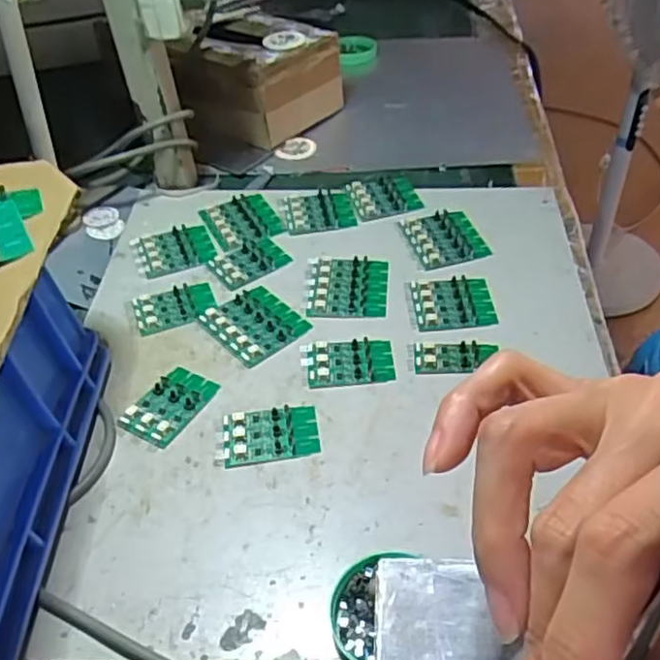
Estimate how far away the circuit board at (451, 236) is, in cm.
60.4
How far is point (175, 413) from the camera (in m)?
0.476
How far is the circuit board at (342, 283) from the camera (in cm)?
56.1
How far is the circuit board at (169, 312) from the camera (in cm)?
54.9
